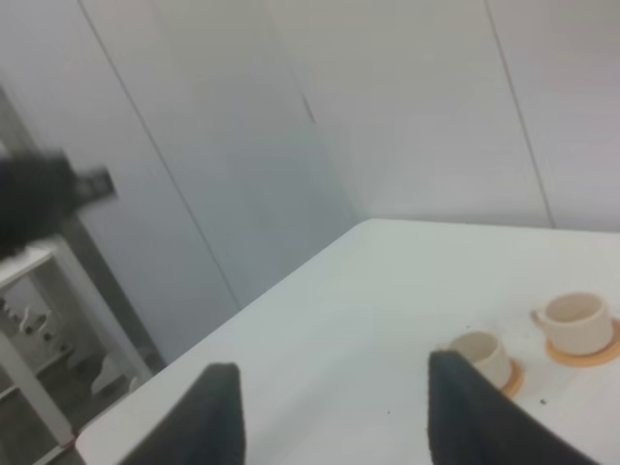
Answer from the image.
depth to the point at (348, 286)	82.3 cm.
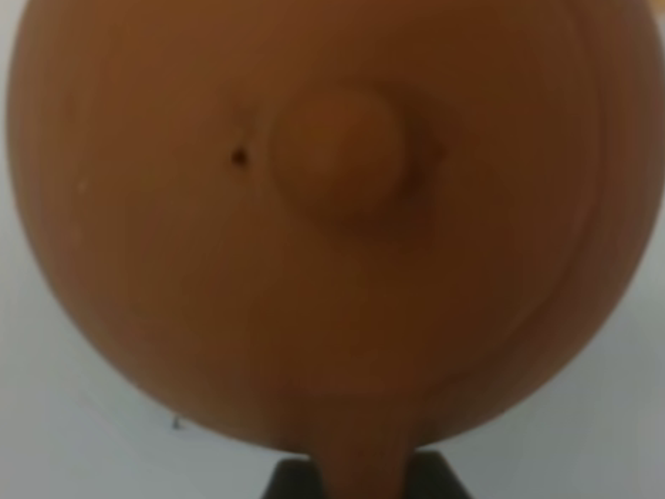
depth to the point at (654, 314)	25.8 cm.
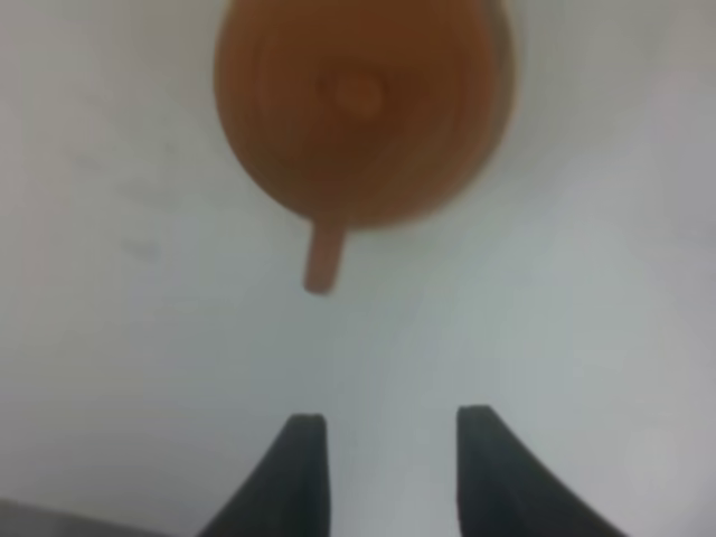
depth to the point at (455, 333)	28.1 cm.
